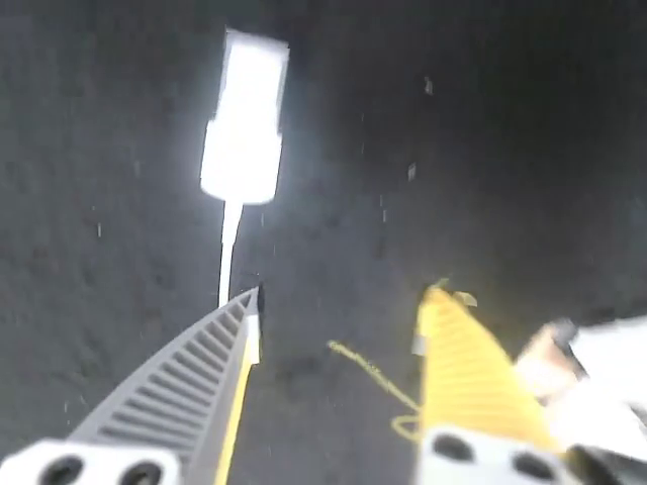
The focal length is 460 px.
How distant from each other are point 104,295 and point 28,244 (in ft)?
0.11

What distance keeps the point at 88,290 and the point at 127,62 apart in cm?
9.0

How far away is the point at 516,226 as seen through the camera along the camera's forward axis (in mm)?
175

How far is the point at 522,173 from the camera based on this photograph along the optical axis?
0.17 meters

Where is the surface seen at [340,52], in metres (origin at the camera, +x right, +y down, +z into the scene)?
(0.009, -0.058, 0.146)

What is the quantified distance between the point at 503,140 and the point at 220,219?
0.10 meters

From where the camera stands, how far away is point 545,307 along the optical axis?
0.626ft

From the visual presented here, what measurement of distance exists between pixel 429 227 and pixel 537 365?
0.09 metres

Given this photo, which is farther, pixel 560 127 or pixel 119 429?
pixel 560 127

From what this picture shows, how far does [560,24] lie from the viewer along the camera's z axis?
14.5 cm

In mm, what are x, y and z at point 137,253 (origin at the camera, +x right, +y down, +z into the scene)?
(-66, 6, 174)

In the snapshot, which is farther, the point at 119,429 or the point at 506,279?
the point at 506,279

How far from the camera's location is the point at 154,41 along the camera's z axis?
0.14m

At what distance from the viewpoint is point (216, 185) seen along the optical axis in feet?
0.54

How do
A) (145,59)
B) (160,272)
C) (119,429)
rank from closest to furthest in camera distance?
(119,429) → (145,59) → (160,272)

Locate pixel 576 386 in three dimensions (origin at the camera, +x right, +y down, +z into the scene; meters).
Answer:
(0.121, 0.068, 0.211)

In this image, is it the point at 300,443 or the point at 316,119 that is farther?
the point at 300,443

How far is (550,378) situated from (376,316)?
88 millimetres

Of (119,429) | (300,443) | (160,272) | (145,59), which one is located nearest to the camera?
(119,429)

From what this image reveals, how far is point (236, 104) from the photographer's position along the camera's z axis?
150 millimetres

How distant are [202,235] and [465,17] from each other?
0.377 ft

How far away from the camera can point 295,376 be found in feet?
0.67

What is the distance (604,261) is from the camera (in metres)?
0.18
